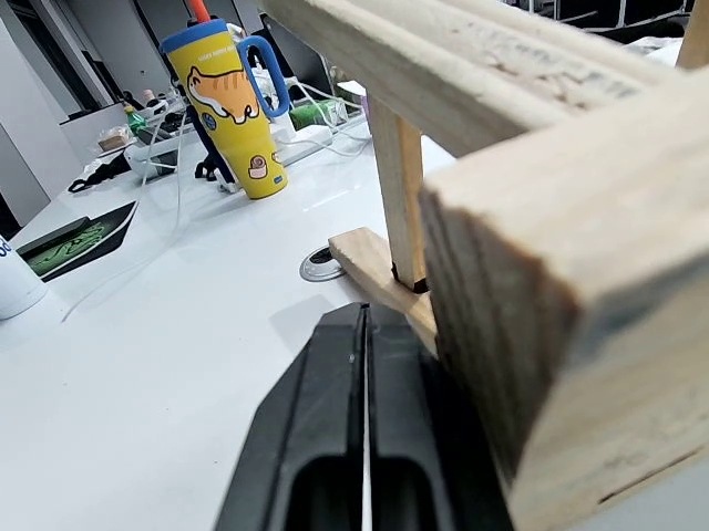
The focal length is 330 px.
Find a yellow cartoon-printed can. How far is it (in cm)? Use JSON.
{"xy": [213, 69], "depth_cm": 40.1}
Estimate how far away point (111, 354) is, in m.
0.286
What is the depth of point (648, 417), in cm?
6.3
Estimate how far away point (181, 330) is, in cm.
28.5
